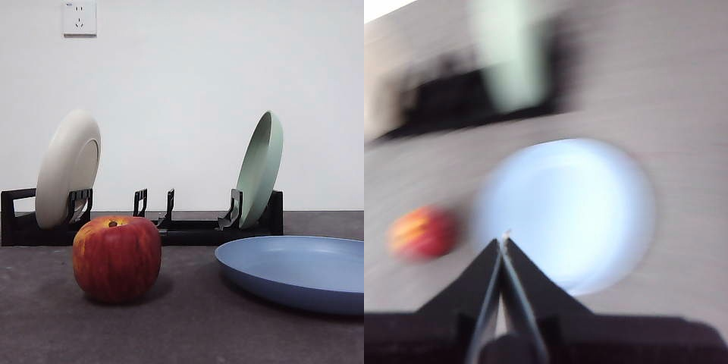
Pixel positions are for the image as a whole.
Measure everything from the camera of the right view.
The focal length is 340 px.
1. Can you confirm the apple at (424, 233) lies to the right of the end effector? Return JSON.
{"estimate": false}
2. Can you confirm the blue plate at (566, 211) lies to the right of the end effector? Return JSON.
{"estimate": true}
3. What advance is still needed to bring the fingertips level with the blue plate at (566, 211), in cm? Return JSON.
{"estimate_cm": 27.3}
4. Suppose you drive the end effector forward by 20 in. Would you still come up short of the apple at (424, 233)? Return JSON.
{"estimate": false}
